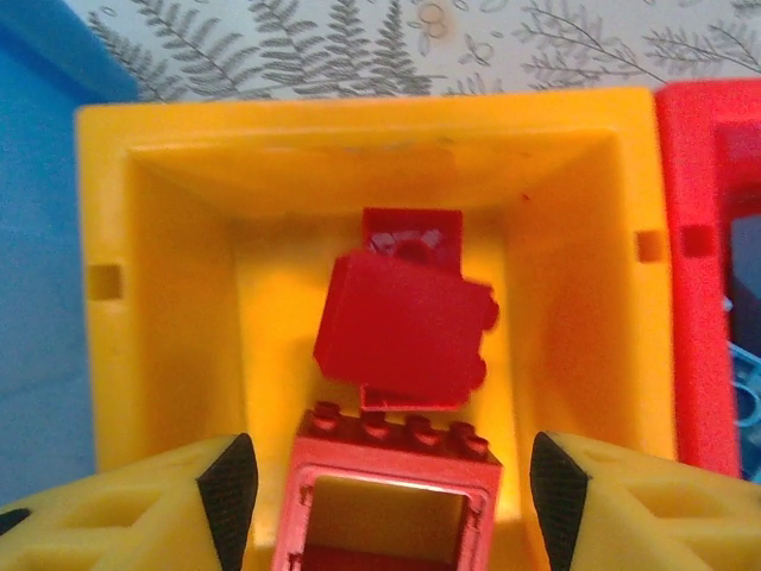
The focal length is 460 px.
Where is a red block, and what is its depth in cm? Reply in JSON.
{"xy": [404, 327], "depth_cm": 11.4}
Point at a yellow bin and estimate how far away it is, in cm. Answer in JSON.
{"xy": [119, 357], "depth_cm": 8.9}
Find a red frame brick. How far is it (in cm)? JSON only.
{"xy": [387, 512], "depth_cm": 16.6}
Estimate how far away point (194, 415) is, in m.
0.12
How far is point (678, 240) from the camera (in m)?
0.10
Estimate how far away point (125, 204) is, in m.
0.09
